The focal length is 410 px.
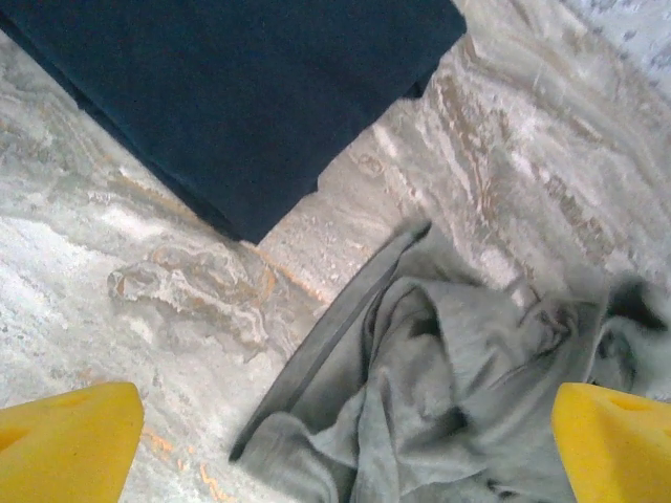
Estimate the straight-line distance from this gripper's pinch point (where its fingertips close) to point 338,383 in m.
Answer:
0.22

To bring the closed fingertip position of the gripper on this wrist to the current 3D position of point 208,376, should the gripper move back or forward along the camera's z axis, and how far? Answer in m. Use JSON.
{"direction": "forward", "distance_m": 0.171}

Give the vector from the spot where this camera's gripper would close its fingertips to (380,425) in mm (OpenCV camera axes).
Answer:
(25, 81, 180)

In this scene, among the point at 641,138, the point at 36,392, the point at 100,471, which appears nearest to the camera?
the point at 100,471

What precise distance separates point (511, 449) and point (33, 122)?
1.266 feet

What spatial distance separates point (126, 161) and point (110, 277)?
0.233 feet

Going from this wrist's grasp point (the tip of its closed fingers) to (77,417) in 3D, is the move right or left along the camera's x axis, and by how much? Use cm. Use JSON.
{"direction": "left", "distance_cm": 4.9}

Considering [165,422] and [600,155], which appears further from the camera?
[600,155]

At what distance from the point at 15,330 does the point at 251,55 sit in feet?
0.71

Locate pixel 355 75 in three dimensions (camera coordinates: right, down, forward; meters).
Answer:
(0.011, -0.130, 0.303)

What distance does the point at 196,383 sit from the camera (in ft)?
0.86

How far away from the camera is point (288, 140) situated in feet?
0.89

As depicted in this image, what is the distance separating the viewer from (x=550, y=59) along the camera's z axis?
425mm

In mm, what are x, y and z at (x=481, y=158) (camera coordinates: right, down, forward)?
(129, -86, 376)

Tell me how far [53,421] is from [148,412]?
0.660ft

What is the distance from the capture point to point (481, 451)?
0.31 meters

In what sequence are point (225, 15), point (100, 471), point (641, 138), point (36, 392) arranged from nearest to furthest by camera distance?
point (100, 471) < point (36, 392) < point (225, 15) < point (641, 138)

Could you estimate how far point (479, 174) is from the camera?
0.37 metres

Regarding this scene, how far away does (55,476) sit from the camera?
0.223 ft

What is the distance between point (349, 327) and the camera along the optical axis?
309mm

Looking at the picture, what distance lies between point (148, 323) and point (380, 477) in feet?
0.60

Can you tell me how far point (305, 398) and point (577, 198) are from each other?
13.65 inches

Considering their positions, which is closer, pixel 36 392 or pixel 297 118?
pixel 36 392

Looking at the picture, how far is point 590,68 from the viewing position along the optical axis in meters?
0.45

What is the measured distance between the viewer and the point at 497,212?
1.247ft

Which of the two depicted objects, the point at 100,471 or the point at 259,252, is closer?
the point at 100,471

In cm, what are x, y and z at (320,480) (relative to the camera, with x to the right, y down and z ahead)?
(-1.4, 16.2, 28.9)
